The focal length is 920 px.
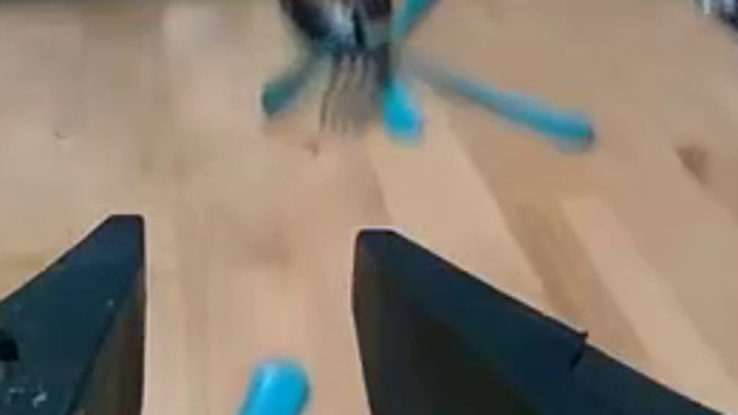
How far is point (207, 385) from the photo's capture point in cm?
33.0

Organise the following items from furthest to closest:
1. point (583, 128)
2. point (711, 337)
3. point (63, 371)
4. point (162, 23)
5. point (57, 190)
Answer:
point (162, 23)
point (583, 128)
point (57, 190)
point (711, 337)
point (63, 371)

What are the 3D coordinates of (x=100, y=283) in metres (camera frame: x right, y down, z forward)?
(-0.026, 0.007, 0.086)

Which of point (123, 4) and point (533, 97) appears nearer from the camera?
point (533, 97)

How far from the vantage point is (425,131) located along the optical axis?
0.467 m

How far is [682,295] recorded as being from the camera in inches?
15.03

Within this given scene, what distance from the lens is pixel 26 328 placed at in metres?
0.075

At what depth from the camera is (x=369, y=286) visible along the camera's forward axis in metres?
0.101

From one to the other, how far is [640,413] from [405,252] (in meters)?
0.035

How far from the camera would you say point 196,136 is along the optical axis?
45.8 centimetres

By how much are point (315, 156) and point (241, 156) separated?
0.036 metres

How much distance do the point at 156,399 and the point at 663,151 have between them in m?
0.268

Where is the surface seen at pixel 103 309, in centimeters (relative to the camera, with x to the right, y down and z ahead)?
(-2.4, 0.9, 8.0)

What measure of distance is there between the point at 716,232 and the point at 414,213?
122 millimetres

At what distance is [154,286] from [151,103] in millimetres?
146

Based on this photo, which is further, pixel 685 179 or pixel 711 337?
pixel 685 179

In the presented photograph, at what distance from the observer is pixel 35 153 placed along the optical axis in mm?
438

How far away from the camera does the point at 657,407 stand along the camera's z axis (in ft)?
0.232

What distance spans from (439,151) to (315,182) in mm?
64

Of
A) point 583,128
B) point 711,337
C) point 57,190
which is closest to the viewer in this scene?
point 711,337

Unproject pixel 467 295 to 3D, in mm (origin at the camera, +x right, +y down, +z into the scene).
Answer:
(9, 8, 89)

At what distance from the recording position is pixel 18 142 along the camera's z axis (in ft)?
1.467
